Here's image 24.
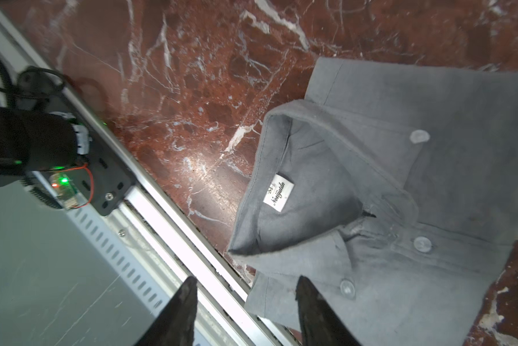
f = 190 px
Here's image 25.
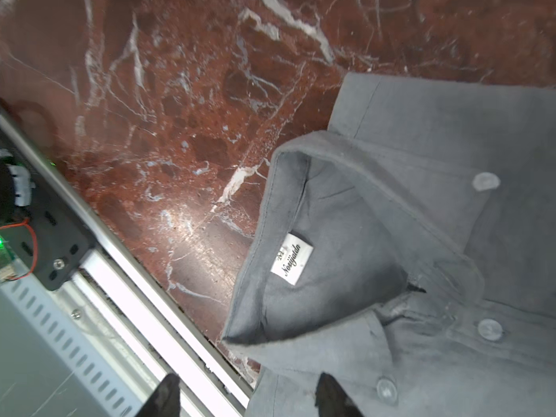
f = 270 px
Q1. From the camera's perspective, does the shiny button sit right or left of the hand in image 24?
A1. right

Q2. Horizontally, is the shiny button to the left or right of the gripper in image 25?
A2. right

